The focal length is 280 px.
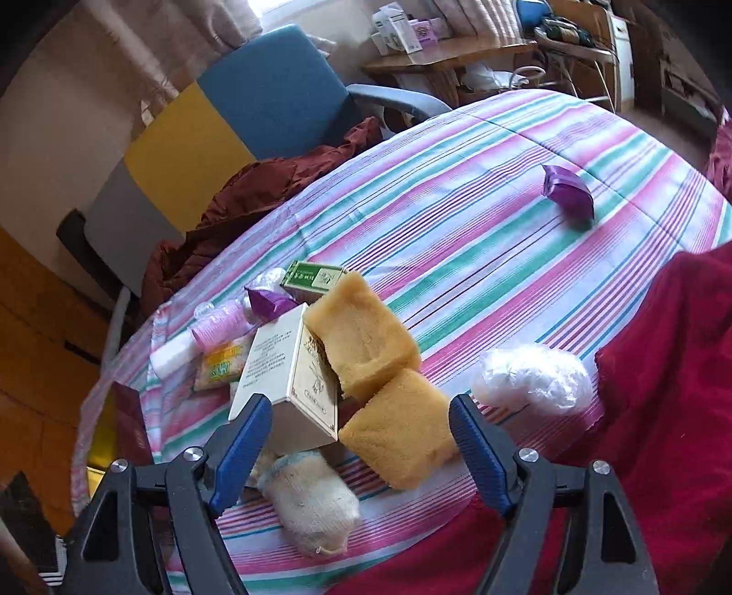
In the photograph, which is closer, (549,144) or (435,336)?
(435,336)

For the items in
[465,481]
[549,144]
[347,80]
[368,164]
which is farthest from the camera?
[347,80]

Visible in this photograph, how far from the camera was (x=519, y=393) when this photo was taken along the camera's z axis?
0.135 meters

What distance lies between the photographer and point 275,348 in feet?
0.615

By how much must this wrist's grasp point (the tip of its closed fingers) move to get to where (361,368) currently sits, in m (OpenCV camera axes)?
(0.000, -0.006, 0.050)

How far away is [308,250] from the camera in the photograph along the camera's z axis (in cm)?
33.0

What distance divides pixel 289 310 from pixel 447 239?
0.158 m

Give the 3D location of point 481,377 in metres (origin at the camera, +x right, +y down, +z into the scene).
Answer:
(0.071, 0.033, 0.151)

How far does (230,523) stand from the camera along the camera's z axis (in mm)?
196

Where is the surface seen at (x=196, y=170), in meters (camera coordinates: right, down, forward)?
(-0.538, -0.493, 0.720)

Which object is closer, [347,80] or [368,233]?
[368,233]

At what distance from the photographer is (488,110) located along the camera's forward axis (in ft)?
1.091

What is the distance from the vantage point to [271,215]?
0.422m

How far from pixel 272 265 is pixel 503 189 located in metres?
0.292

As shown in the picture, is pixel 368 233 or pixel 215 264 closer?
pixel 368 233

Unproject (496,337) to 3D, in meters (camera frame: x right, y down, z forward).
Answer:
(0.099, 0.012, 0.188)

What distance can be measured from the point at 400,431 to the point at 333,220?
0.272 m

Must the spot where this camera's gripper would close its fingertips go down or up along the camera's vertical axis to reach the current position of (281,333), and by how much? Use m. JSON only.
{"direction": "up", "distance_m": 0.027}

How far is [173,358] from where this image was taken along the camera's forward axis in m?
0.274

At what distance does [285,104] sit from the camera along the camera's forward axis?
2.202 feet

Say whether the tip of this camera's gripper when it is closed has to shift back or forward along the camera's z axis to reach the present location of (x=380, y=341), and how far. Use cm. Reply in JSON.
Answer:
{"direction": "forward", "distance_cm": 5.2}

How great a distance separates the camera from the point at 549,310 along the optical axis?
0.176 meters

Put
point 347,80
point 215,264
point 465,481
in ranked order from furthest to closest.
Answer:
point 347,80 → point 215,264 → point 465,481

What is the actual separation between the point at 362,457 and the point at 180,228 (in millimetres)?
1016

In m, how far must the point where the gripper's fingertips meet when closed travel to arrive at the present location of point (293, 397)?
0.042

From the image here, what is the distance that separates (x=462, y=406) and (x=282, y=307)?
17.2 centimetres

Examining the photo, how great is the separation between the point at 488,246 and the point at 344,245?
0.513 ft
